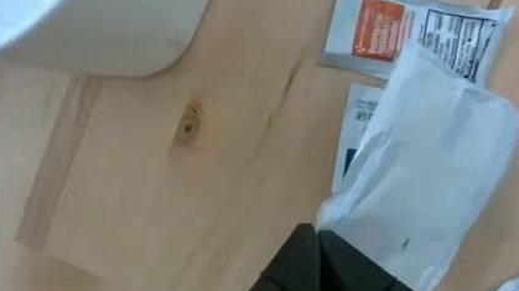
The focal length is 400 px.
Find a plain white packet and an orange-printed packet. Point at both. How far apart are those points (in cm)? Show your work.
Plain white packet: pixel (403, 207), depth: about 12.0 cm
Orange-printed packet: pixel (384, 16), depth: about 14.1 cm
Difference across the image: about 6.6 cm
Depth difference = 14.1 - 12.0 = 2.1 cm
Total distance = sqrt(difference across the image^2 + depth difference^2) = sqrt(6.6^2 + 2.1^2) = 6.9 cm
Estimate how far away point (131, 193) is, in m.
0.155
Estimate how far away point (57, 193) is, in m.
0.156
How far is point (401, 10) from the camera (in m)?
0.140
